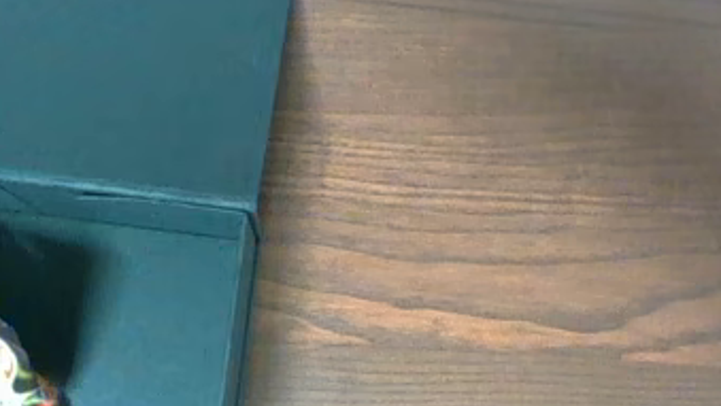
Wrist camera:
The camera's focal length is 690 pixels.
**What distance is the point at (88,100) from the camera at in m?**
~0.325 m.

**What distance is the point at (215,258) from the camera at in m?**
~0.371 m.

**What distance is the point at (39,109) from the camera at in m?**
~0.316 m.

**What distance is the point at (28,28) from the camera at in m?**
~0.350 m.

**What distance is the point at (183,381) from the camera at in m?**
~0.357 m.

**What distance is the point at (413,54) from the camera at in m?**
~0.410 m.

**The point at (413,54) is how far from the point at (28,28) in m?**
~0.215 m.

**Give me the range from the camera to the point at (692,137). Use m.**
~0.416 m.

